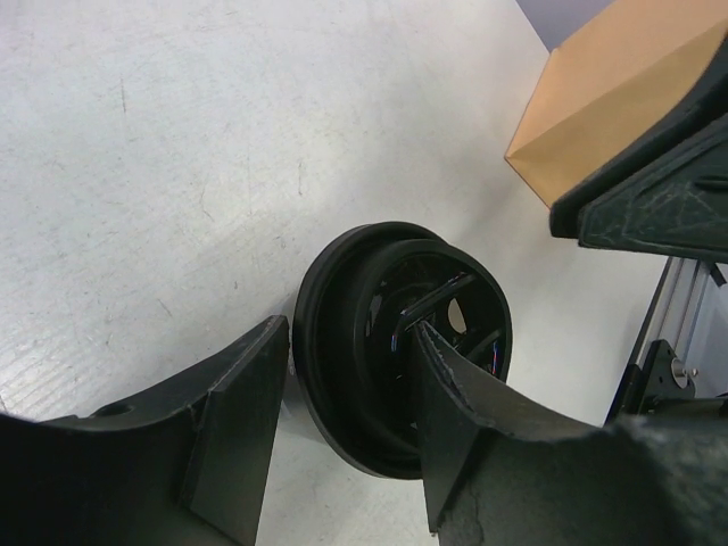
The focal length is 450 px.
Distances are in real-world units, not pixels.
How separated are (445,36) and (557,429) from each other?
388 millimetres

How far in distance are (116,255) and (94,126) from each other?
0.209 ft

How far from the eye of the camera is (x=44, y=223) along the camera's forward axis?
0.618 feet

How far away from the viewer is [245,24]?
0.887ft

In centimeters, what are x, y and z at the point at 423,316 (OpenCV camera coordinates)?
(2.0, 1.3, 14.7)

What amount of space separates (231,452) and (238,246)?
0.155 meters

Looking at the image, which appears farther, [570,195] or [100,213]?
[100,213]

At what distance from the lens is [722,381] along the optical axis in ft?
1.642

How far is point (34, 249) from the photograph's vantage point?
0.604ft

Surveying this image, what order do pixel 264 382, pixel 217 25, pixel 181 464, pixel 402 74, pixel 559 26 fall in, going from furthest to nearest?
pixel 559 26
pixel 402 74
pixel 217 25
pixel 264 382
pixel 181 464

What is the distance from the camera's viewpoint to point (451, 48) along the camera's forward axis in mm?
378

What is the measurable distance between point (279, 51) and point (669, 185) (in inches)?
9.21

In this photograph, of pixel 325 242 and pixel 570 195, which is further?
pixel 325 242

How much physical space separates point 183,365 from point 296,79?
187 millimetres

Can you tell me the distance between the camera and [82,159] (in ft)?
0.664

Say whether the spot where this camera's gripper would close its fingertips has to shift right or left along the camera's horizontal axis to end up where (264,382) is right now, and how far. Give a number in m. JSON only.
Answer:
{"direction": "left", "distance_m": 0.021}

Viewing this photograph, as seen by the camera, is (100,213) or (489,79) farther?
(489,79)

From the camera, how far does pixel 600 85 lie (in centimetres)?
32.8

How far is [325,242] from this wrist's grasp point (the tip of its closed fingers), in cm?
12.0

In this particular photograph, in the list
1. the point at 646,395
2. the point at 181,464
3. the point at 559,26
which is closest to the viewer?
the point at 181,464

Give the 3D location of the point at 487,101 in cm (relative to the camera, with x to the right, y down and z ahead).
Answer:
(10.9, -15.3, 38.6)

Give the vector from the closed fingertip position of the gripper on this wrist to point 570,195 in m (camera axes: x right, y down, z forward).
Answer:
(0.082, -0.048, 0.015)

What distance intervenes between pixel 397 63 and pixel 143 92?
0.189m

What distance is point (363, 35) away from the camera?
0.323 meters

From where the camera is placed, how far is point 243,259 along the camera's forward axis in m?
0.232

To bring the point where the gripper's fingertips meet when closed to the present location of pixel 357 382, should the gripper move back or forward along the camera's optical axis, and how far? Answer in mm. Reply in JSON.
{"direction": "back", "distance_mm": 22}

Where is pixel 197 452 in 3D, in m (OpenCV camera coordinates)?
(-0.027, 0.028, 0.073)
